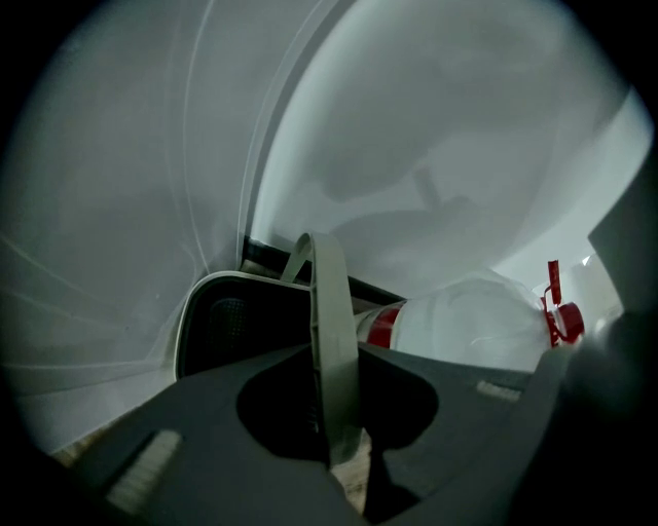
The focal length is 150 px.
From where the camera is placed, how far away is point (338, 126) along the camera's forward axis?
0.138 m

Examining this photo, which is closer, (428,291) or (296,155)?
(296,155)

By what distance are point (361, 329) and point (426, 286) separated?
0.809 feet

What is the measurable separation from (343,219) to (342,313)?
0.190m

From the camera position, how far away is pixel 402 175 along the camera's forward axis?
175mm

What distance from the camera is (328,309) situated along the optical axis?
3.52 inches

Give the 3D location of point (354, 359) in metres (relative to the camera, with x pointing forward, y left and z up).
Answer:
(0.083, -0.014, -0.056)

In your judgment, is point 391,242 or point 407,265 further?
point 407,265

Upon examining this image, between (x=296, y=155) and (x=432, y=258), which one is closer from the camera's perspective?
(x=296, y=155)

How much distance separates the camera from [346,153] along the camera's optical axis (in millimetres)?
164

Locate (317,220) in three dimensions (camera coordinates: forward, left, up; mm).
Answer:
(259, 22, 75)

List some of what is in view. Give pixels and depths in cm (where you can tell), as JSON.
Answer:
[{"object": "grey strip", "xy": [332, 338], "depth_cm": 8.2}, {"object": "container", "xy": [228, 321]}]

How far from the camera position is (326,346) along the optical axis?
3.11 inches

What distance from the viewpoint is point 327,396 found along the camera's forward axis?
0.230 feet

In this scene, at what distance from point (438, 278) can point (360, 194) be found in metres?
0.315

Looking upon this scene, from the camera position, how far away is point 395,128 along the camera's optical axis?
0.430 feet

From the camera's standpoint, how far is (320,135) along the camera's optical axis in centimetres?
14.8

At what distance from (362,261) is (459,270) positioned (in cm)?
25.0
